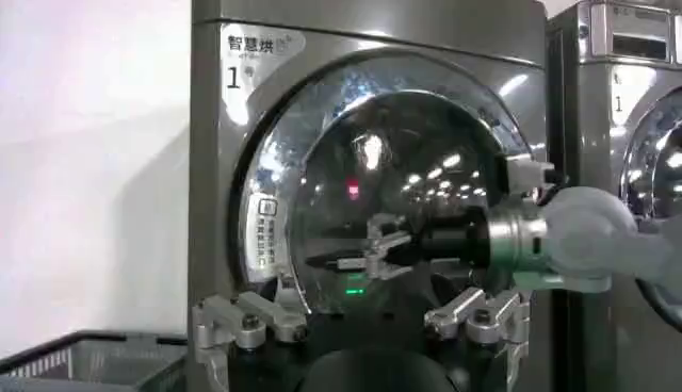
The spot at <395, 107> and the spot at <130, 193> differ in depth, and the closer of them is the spot at <395, 107>.
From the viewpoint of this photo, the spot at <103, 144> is one thousand one hundred fifty-three millimetres away.
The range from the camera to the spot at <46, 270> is one thousand ninety-five millimetres.
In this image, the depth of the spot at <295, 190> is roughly four hundred eighty-seven millimetres.
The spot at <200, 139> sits five hundred fourteen millimetres from the camera.
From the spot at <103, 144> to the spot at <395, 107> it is one thousand fifty-three millimetres.
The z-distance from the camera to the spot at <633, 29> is seven hundred thirty-five millimetres.
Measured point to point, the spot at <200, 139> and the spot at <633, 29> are eight hundred ninety millimetres apart.
